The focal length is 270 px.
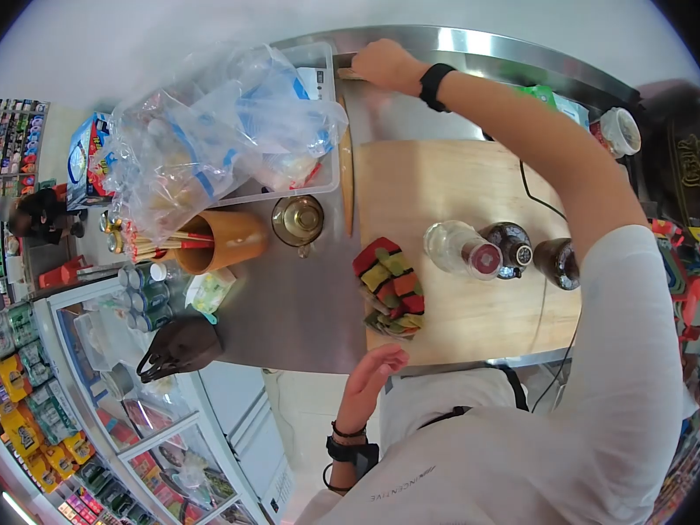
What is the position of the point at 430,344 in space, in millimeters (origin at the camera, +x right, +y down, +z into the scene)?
(188, 189, 583)

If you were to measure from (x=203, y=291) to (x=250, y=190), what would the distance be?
10.93 inches

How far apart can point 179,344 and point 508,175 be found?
88.9 cm

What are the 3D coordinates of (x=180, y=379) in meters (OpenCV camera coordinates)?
(-0.744, 0.513, 0.930)

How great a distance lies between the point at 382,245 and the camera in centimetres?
53.5

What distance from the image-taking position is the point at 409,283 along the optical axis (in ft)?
1.730

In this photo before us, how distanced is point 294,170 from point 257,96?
175mm

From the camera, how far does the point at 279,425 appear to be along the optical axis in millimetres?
1676

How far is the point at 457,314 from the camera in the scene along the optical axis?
21.52 inches

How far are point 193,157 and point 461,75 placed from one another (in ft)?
1.514

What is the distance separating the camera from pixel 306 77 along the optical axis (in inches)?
17.64

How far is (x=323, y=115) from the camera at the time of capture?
442mm

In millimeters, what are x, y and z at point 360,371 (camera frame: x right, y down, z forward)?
(15, 148, 343)

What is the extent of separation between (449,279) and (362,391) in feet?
1.038

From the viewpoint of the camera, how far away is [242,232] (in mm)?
517

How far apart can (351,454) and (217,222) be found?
1.495 feet

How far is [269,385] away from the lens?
5.489ft

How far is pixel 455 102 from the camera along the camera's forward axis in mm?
239
